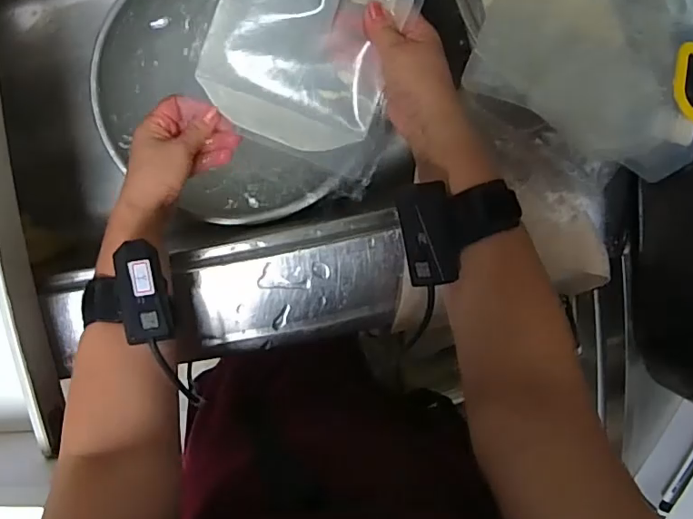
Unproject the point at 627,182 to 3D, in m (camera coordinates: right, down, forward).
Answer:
(0.299, -0.068, 0.535)

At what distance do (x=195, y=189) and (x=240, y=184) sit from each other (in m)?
0.05

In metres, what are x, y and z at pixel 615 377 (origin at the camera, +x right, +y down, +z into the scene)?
(0.327, 0.151, 0.614)

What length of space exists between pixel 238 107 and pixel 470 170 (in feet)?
0.68

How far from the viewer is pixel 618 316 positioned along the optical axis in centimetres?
58.6

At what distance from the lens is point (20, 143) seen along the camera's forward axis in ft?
2.07

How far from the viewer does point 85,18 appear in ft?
2.02

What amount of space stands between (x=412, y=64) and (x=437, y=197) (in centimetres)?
10.9

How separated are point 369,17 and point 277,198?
0.742ft

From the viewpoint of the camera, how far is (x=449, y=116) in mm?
414

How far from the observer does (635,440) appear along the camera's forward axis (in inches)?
23.60

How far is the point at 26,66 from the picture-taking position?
0.61 m

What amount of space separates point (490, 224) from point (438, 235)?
1.82 inches

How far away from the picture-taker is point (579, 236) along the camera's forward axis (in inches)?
20.99

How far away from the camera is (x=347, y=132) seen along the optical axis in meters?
0.47

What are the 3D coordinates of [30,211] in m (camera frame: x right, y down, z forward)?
(-0.407, -0.053, 0.641)

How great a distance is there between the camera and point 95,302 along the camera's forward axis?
387mm
